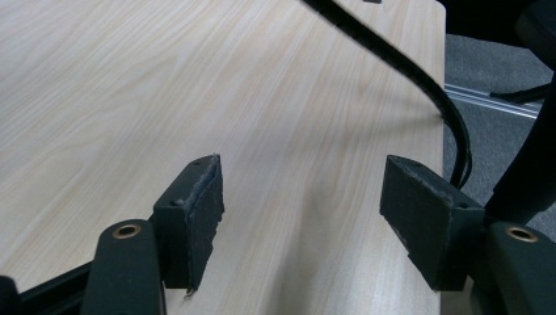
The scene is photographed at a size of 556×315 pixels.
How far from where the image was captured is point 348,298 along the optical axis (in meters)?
0.15

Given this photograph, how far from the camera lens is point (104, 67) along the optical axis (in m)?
0.25

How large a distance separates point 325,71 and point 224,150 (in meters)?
0.12

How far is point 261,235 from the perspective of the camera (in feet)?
0.54

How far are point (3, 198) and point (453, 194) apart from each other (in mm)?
239

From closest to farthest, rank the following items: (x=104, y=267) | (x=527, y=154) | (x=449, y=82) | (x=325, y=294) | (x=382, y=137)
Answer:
(x=104, y=267) → (x=325, y=294) → (x=382, y=137) → (x=527, y=154) → (x=449, y=82)

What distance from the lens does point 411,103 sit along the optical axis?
0.755 feet

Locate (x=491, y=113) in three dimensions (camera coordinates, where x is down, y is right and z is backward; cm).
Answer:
(-17.7, 85.4, -113.2)

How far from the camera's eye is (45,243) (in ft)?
0.52

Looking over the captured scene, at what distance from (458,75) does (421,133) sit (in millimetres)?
1314

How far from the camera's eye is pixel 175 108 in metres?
0.22

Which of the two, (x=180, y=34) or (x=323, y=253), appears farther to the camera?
(x=180, y=34)

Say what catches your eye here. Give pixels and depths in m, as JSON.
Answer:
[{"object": "bare wooden table", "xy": [131, 97], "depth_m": 0.228}]

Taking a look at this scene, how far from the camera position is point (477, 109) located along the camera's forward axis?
114.4 cm

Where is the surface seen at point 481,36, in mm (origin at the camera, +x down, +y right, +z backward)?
(-494, 828, -1147)

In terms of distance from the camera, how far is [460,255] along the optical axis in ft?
0.23

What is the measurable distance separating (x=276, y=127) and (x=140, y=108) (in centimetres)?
10.7
